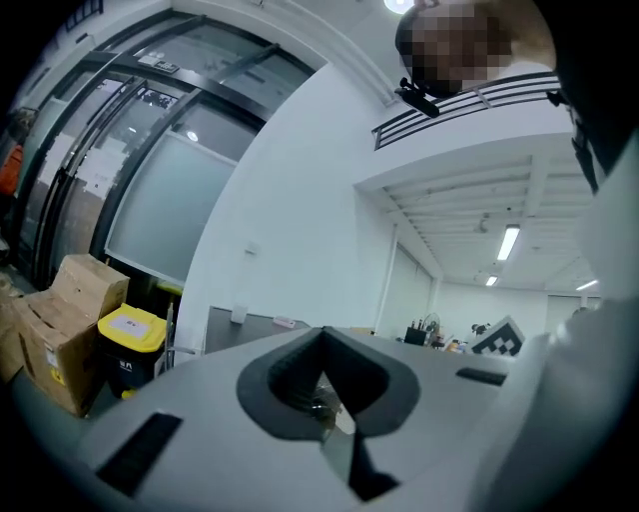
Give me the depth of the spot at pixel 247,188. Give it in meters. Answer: Maybe 1.01 m.
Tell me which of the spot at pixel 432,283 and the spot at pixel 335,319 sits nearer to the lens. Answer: The spot at pixel 335,319 is the nearer one.
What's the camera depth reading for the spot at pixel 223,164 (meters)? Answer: Approximately 1.10 m.
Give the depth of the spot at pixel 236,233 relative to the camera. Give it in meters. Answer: About 0.98 m from the camera.
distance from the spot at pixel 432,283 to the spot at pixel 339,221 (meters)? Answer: 4.93 m or so.
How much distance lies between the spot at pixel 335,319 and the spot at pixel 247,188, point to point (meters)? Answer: That's roughly 1.53 m.
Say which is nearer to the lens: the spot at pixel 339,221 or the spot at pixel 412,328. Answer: I'd say the spot at pixel 339,221.
